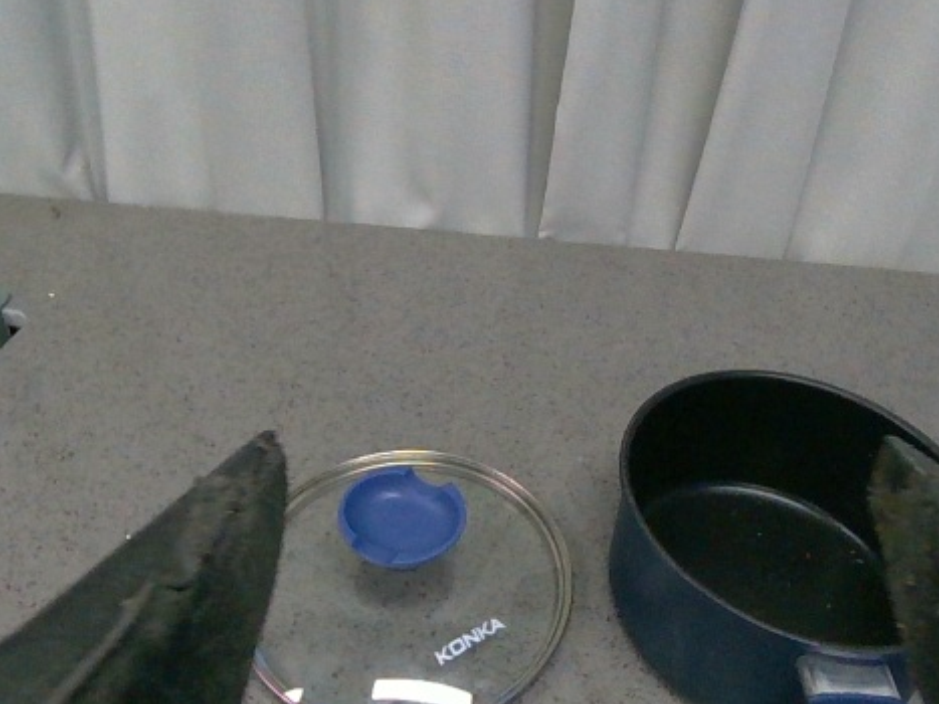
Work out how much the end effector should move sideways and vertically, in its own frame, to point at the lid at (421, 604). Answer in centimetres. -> 4.8 centimetres left and 25.8 centimetres down
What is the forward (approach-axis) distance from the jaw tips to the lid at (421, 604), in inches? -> 7.7 inches
